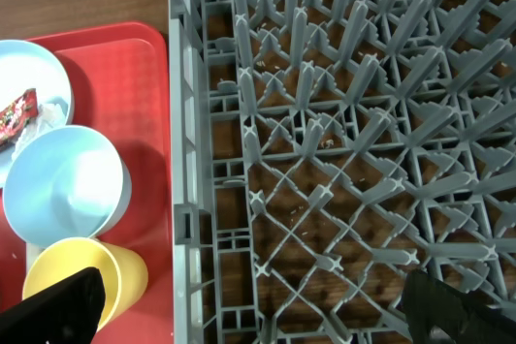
To measure how far the yellow cup is from the gripper, holding the tape's zero end at the gripper, which way would the tape run as seen from the camera, right or left?
left

Going by the picture, should the grey rack seen at column 435, row 115 be shifted left or right to make it less off-centre?
left

